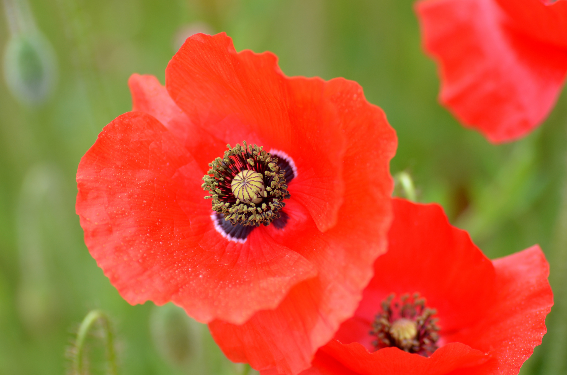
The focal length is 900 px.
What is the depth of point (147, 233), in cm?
16.8
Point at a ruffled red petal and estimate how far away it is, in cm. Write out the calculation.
Pixel: (172, 229)
Opposite edges: (87, 153), (272, 307)
Size in pixels = sqrt((272 - 87)^2 + (307 - 153)^2) = 241 px
True size ≈ 4.5 cm
Depth = focal length * true size / size in pixels = 900 * 4.5 / 241 = 16.8 cm
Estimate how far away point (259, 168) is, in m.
0.18
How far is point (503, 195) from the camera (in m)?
0.26
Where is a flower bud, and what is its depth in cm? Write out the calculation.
Pixel: (30, 68)
Opposite edges: (26, 33), (33, 105)
Size in pixels = sqrt((33 - 26)^2 + (105 - 33)^2) = 72 px
True size ≈ 2.1 cm
Depth = focal length * true size / size in pixels = 900 * 2.1 / 72 = 26.2 cm
